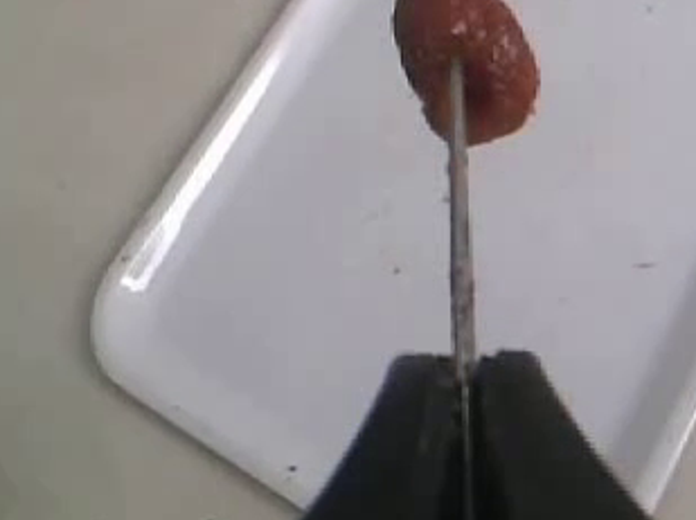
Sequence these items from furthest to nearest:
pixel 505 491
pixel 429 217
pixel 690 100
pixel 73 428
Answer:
pixel 73 428, pixel 429 217, pixel 690 100, pixel 505 491

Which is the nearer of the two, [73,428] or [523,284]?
[523,284]

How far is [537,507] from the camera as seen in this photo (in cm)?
8.7

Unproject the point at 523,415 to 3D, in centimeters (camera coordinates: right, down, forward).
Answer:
(1.6, 1.4, 10.1)

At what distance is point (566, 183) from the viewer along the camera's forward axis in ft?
1.100

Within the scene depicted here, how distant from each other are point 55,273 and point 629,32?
21.5cm

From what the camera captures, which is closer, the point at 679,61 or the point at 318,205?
the point at 679,61

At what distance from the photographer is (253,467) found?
1.112 ft

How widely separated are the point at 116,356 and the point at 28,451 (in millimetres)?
42

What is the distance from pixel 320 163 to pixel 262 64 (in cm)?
4.7

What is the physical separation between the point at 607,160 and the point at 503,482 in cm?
25.5

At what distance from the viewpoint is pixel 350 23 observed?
1.287ft

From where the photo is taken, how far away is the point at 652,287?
0.313 meters

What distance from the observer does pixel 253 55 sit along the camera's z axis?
16.01 inches

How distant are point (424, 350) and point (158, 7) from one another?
0.187 meters

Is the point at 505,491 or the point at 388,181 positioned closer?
the point at 505,491

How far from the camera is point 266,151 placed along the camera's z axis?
15.22 inches

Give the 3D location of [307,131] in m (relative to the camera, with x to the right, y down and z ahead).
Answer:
(-0.014, -0.044, 0.383)

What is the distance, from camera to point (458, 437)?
103 mm

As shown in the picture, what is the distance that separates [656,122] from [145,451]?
0.188m

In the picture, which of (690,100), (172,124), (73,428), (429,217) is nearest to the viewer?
(690,100)

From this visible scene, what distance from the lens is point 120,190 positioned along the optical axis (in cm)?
40.8

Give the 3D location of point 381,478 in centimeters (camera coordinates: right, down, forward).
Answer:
(0.3, 1.7, 9.3)
